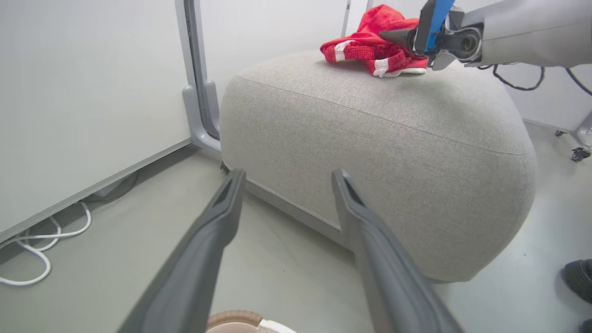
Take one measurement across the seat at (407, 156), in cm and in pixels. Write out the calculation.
Real size ≈ 52.7 cm
Opposite edges: (229, 83), (530, 207)
Size in pixels = √((530 − 229)² + (207 − 83)²) = 326 px
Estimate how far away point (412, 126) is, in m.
0.30
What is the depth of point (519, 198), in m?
0.27
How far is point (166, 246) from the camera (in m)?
0.50
